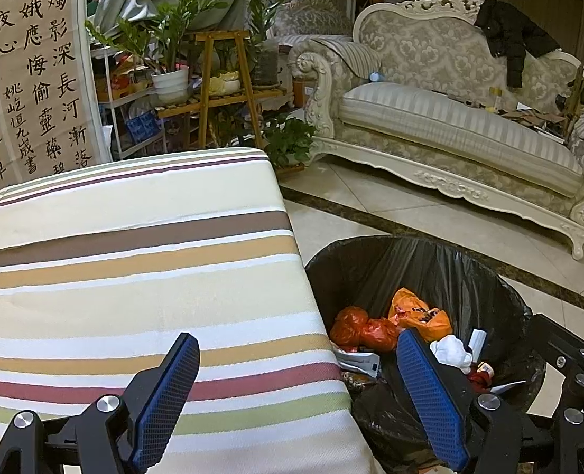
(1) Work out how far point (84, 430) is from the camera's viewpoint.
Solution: 5.6 cm.
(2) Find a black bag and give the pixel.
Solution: (426, 259)
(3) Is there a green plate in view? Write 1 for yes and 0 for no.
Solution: 0
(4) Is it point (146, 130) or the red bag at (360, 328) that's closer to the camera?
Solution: The red bag at (360, 328).
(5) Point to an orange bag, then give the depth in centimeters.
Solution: (418, 314), 34.9 cm
